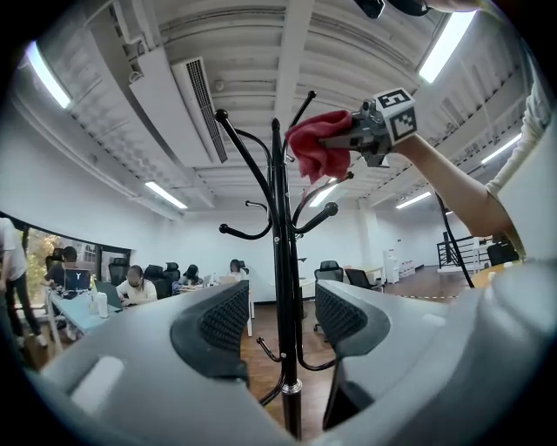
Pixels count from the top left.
> What's the length of the vector from point (284, 306) to point (270, 278)? In cm, please.
My estimate is 322 cm.
> Does point (235, 223) sit beyond the 500 cm mark from the camera? (Y/N)
N
> Can you tell how far the pole at (280, 261) is from the camera? In cm, please.
It's roughly 25 cm from the lens.
